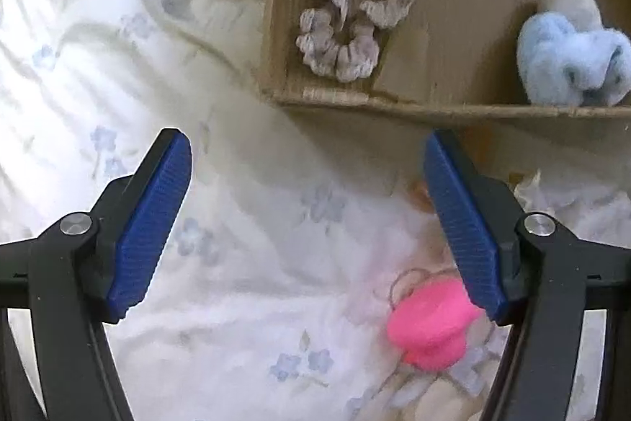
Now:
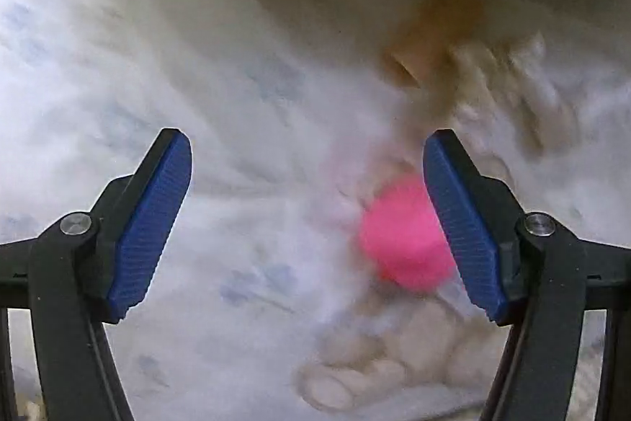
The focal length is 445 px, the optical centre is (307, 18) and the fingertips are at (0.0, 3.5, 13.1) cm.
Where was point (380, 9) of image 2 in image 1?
[411, 150]
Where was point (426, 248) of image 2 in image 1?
[440, 334]
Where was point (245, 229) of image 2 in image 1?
[294, 321]
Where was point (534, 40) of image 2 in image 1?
[535, 174]
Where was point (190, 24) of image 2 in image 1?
[255, 159]
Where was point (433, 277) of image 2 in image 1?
[446, 358]
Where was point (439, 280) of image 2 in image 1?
[451, 361]
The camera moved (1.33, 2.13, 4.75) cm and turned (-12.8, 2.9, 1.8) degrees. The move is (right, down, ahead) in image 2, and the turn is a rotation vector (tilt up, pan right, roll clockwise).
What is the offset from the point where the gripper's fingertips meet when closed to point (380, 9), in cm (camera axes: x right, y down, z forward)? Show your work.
Same point in image 1: (411, 150)
Lens distortion: too large to triangulate
Depth ≈ 19.9 cm
Right of the camera = (x - centre x) × depth / focal length = (380 - 307) × 19.9 / 445 = 3.3 cm
Down from the camera = (y - centre y) × depth / focal length = (9 - 18) × 19.9 / 445 = -0.4 cm
From the fingertips = (right, down, depth) - fingertips = (3.3, -0.4, 19.9) - (0.0, 3.5, 13.1) = (3.3, -3.9, 6.8) cm
If I closed now, would that point be between the fingertips? no
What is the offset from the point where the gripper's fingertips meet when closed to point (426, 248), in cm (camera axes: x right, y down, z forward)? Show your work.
Same point in image 1: (440, 334)
Lens distortion: too large to triangulate
Depth ≈ 14.6 cm
Right of the camera ≈ 4.5 cm
Down from the camera ≈ 8.6 cm
From the fingertips = (right, down, depth) - fingertips = (4.5, 8.6, 14.6) - (0.0, 3.5, 13.1) = (4.5, 5.1, 1.5) cm
If I closed now, would that point be between the fingertips? no
